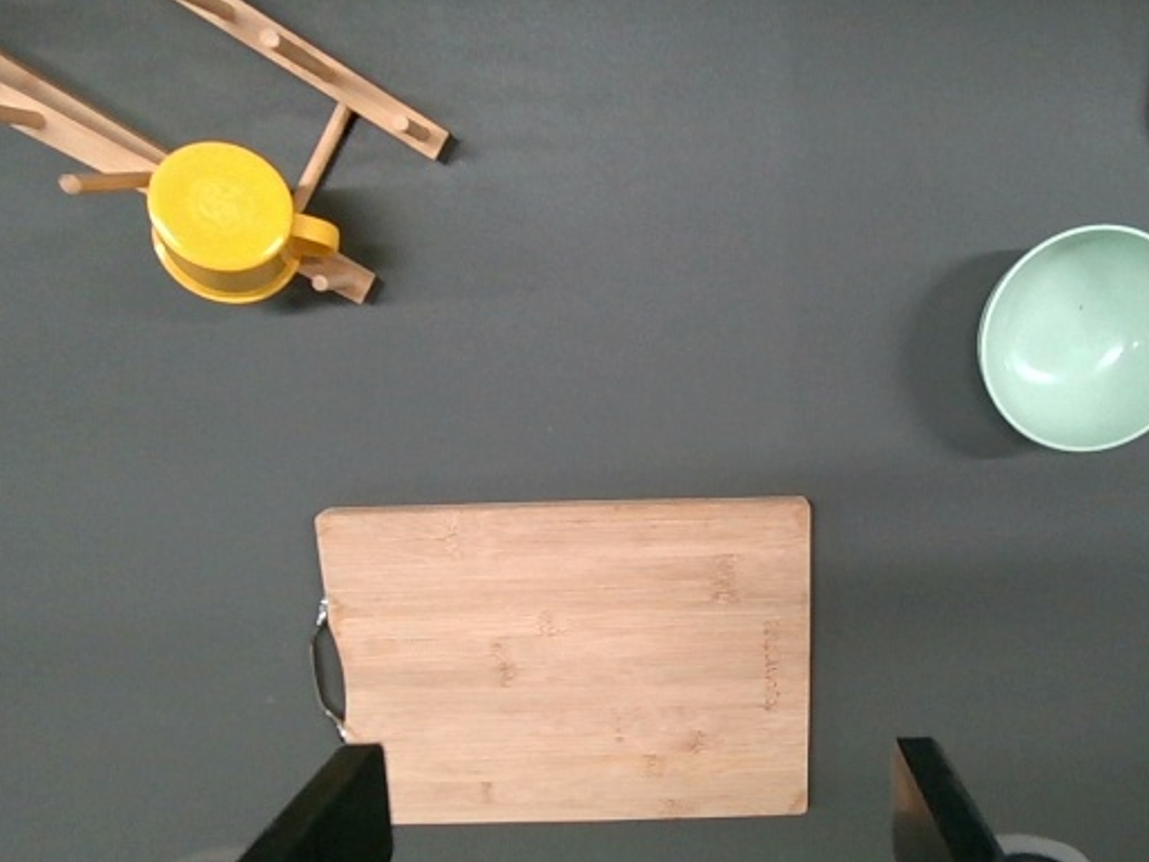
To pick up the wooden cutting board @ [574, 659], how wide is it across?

Probably around 32.5 cm.

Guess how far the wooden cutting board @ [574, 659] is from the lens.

The depth is 60.0 cm.

